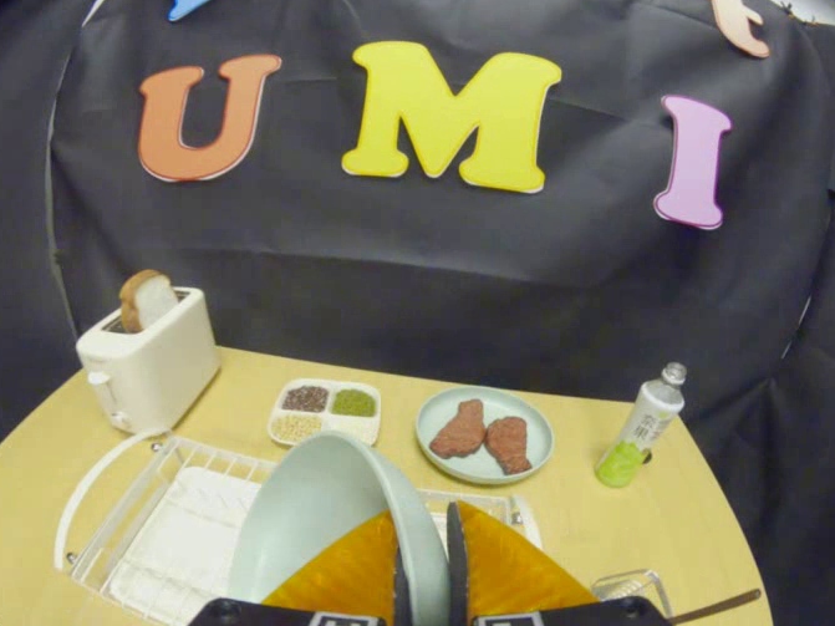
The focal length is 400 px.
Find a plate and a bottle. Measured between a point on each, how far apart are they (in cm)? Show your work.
Plate: at (473, 467), depth: about 49.8 cm
Bottle: at (661, 402), depth: about 40.2 cm
Offset across the image: about 23.4 cm
Depth offset = 49.8 - 40.2 = 9.6 cm
Total distance = sqrt(offset across the image^2 + depth offset^2) = sqrt(23.4^2 + 9.6^2) = 25.3 cm
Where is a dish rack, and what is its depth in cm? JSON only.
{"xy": [152, 560], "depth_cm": 27.9}
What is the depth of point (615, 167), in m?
0.566
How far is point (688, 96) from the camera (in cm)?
46.4
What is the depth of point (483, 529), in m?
0.122
